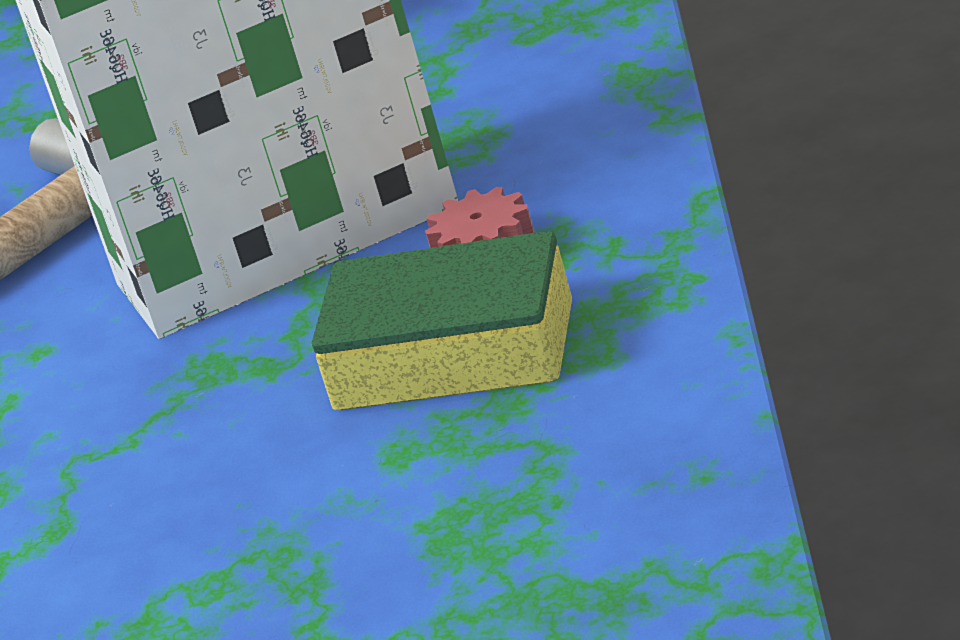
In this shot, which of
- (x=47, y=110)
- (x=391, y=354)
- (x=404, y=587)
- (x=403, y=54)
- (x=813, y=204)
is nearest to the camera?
(x=404, y=587)

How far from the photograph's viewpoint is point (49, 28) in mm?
1398

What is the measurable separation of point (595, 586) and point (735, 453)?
9.1 cm

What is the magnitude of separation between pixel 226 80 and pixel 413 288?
0.437 ft

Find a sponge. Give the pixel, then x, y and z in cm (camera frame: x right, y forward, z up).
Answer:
(443, 321), at (-1.5, 136.9, -0.1)

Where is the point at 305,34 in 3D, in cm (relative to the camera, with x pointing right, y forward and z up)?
(-7.8, 144.9, 12.7)

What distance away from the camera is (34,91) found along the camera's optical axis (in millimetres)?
1730

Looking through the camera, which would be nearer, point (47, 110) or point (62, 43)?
point (62, 43)

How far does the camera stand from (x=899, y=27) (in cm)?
312.1

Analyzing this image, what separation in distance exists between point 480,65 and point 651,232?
209 mm

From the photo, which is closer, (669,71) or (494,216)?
(494,216)

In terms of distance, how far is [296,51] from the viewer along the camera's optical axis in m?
1.451

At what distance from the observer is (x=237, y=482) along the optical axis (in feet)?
4.501

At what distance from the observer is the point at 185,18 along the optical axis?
1.422 metres

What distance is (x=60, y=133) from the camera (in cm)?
162.3

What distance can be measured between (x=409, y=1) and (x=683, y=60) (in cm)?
19.0

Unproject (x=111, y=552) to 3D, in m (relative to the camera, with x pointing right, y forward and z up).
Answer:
(-0.153, 1.351, -0.097)

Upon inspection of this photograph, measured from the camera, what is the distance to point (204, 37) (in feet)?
4.690
